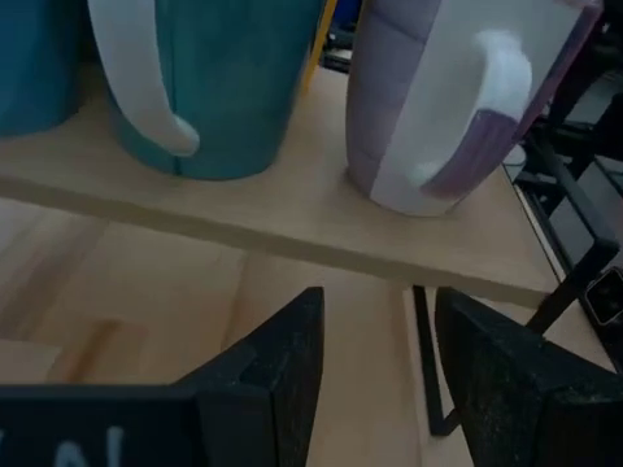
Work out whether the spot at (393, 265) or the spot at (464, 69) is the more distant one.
spot at (393, 265)
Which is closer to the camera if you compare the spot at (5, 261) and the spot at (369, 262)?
spot at (369, 262)
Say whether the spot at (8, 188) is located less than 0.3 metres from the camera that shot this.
Yep.
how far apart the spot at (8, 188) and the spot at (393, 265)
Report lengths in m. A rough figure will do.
0.15
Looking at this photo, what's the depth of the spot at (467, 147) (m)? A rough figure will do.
0.13
